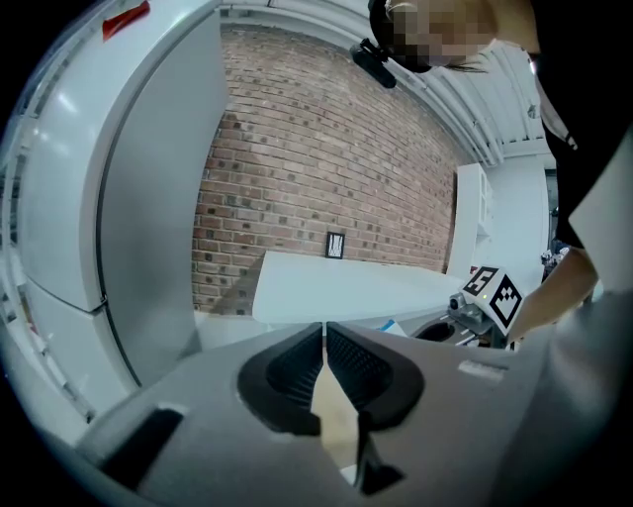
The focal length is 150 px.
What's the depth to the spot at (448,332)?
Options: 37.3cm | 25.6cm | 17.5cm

17.5cm

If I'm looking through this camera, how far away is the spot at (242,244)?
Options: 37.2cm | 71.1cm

71.1cm

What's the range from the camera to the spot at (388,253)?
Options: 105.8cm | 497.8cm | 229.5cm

105.8cm

